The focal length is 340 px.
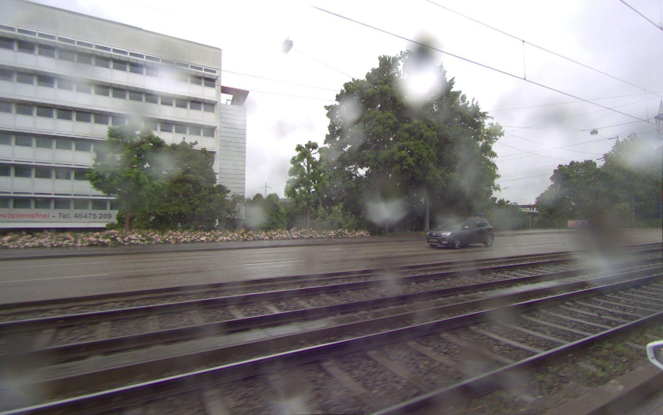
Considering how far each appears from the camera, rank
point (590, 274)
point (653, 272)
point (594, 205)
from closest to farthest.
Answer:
point (590, 274) → point (653, 272) → point (594, 205)

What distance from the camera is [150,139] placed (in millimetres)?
19191

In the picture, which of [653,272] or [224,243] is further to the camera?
[224,243]

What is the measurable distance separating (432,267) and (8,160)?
47.9 metres

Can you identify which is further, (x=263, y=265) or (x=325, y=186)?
(x=325, y=186)

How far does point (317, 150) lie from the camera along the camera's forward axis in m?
25.2

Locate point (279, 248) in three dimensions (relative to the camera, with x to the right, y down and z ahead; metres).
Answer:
(-2.50, 1.69, 15.67)

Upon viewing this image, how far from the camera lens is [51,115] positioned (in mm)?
39785

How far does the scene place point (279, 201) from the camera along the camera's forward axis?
247ft

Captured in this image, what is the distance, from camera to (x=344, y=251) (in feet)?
46.6

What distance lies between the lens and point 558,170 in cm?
5914

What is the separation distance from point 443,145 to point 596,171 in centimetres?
3961

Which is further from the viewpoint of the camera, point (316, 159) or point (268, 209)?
point (268, 209)

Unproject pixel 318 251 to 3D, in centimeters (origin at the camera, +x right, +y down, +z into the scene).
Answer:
(-67, 170, 1432)

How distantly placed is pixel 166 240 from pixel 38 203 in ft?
106

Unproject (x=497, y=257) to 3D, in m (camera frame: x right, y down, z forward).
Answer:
(6.00, 1.66, 12.48)

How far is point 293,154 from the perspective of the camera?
25065 mm

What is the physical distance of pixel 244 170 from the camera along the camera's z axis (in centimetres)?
6760

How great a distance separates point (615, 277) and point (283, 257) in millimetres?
10090

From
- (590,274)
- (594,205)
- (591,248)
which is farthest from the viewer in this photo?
(594,205)

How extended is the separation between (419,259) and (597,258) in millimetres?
7302

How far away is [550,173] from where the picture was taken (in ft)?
200

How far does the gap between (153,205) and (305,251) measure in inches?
832
